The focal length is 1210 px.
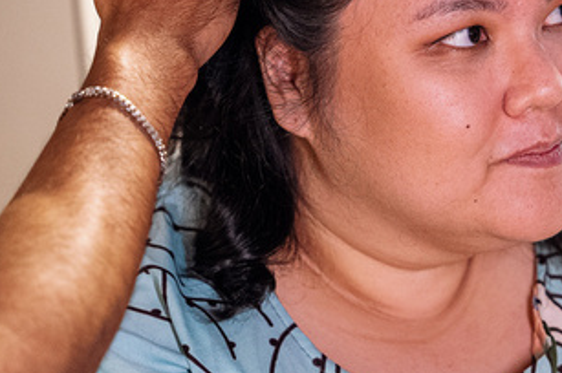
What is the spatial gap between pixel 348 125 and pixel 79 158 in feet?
1.65

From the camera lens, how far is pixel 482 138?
51.3 inches

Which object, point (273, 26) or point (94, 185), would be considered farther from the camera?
point (273, 26)

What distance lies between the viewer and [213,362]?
1.31 m

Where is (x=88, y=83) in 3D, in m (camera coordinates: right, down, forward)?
(-0.17, -0.09, 1.04)

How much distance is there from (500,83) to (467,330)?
1.05 feet

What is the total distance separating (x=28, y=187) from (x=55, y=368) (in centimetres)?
19

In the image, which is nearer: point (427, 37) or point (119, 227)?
point (119, 227)

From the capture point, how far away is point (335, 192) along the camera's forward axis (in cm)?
145

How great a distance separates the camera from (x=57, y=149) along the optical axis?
0.95 m

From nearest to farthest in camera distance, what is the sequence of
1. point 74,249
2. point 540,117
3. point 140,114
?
1. point 74,249
2. point 140,114
3. point 540,117

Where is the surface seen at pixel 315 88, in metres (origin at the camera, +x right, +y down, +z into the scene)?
(0.04, -0.11, 1.41)

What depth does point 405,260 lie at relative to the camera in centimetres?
144

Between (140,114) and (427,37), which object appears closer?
(140,114)

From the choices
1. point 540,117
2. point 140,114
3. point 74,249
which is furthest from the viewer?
point 540,117

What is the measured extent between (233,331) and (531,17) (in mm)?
480

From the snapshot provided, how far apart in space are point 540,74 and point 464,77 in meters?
0.08

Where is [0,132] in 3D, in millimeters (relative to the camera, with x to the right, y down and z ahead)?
(-499, -96, 2151)

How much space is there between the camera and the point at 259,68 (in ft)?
4.88

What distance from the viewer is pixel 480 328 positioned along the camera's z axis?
1.45m

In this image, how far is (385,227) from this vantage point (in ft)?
4.65

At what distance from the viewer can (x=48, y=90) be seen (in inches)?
83.2

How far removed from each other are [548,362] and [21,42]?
3.65 feet
